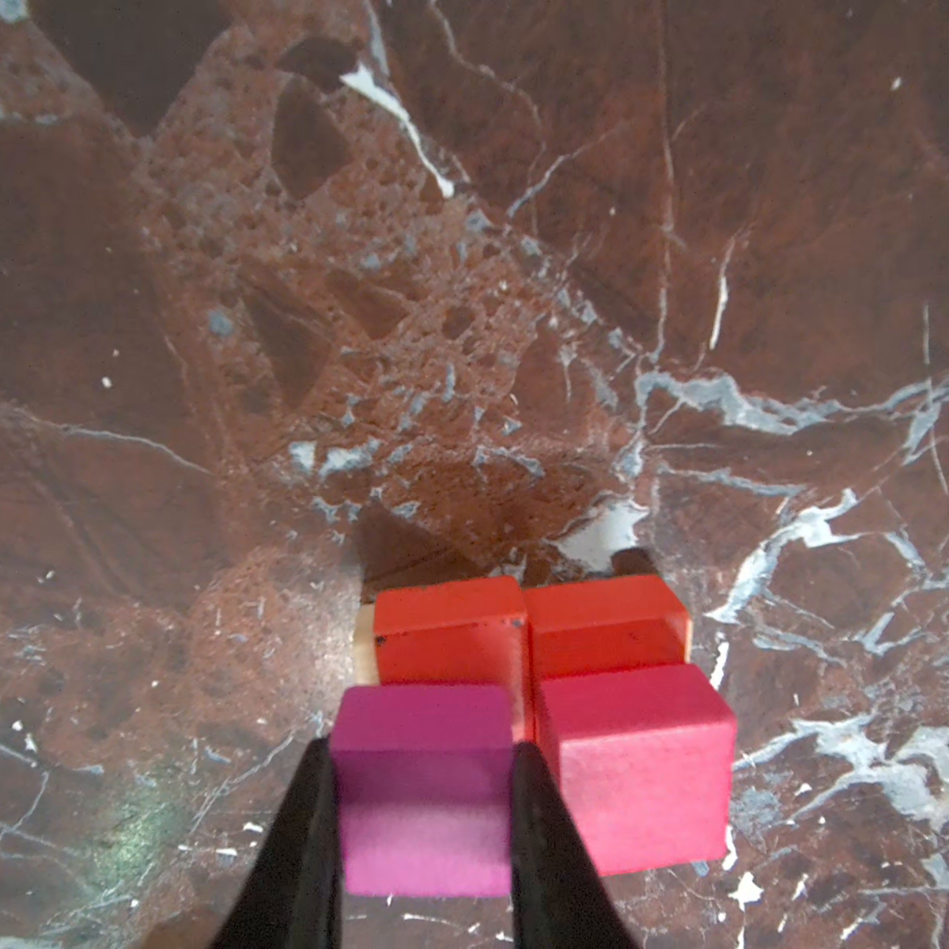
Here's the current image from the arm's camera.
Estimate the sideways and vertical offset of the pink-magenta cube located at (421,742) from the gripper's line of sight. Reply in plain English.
Go 0.1 inches to the left and 0.6 inches up.
